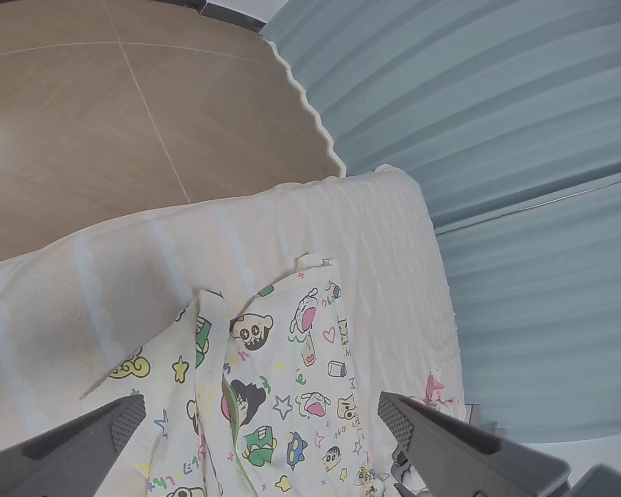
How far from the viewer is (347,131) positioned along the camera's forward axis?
1.428 meters

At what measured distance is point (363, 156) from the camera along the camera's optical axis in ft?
4.679

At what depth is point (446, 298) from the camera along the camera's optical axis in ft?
3.319

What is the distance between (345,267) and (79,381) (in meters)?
0.393

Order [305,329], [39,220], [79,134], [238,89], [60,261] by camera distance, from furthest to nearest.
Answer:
[238,89]
[79,134]
[39,220]
[305,329]
[60,261]

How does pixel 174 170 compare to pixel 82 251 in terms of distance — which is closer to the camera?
pixel 82 251

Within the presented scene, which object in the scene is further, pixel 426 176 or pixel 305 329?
pixel 426 176

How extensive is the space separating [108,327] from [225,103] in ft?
3.511

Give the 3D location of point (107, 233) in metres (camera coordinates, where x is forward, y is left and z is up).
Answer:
(0.177, 0.184, 0.019)

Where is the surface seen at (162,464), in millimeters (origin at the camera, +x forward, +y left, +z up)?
(124, 110, -170)

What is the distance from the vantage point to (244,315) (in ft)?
0.798

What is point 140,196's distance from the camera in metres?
0.572

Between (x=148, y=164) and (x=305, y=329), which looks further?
(x=148, y=164)

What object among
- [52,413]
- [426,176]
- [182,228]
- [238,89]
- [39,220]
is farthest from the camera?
[426,176]

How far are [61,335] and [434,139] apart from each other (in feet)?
4.879

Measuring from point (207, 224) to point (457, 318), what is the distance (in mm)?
1560

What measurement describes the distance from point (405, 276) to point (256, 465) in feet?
1.894

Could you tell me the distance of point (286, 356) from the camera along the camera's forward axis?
0.249 meters

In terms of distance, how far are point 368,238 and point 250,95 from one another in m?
0.996

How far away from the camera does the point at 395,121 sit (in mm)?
1261

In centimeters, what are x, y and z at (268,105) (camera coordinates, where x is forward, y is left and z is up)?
(117.4, 18.8, 74.3)

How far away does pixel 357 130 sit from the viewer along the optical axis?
1394mm

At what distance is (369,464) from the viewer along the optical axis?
34.1cm
